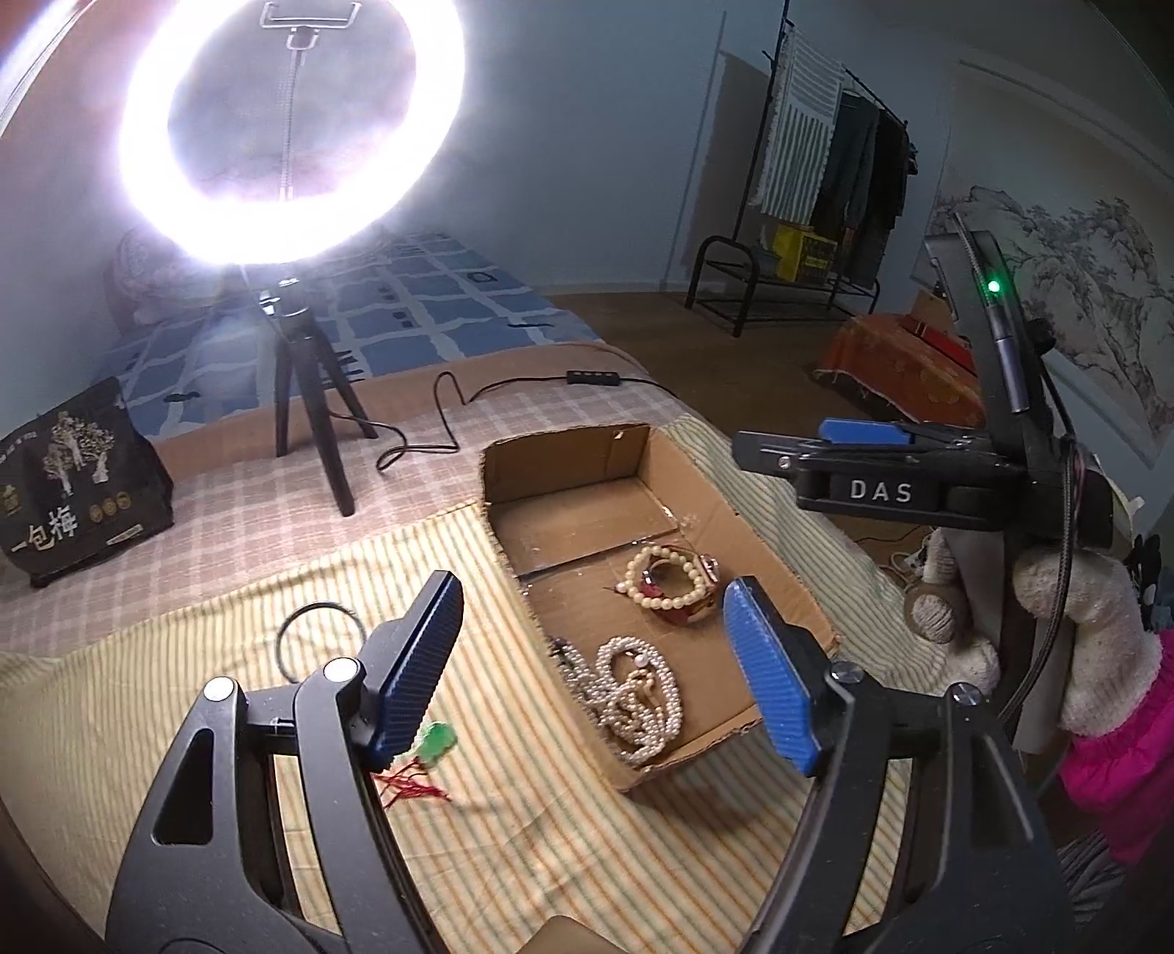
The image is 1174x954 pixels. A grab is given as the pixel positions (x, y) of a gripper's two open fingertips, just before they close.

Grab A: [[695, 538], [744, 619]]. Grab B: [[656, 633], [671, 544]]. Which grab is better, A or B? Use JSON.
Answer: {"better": "B", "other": "slips"}

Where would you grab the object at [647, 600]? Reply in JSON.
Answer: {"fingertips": [[621, 558], [720, 616]]}

